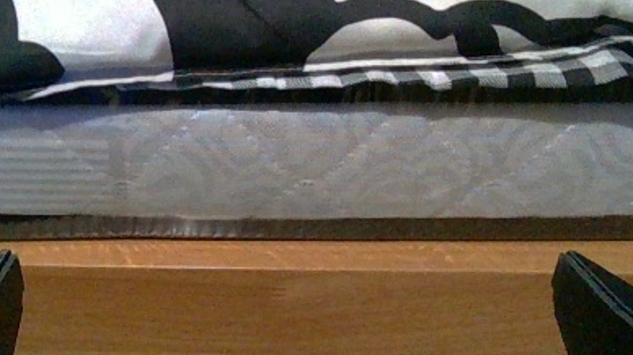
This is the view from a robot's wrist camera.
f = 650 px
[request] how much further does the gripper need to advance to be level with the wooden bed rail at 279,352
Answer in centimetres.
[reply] 11.0 cm
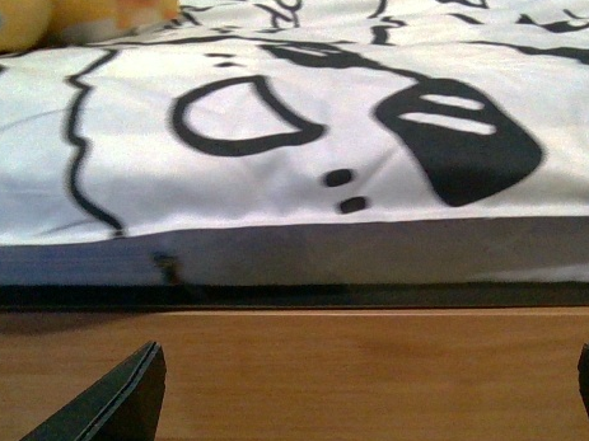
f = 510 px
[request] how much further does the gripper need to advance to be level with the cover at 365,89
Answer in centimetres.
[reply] 17.2 cm
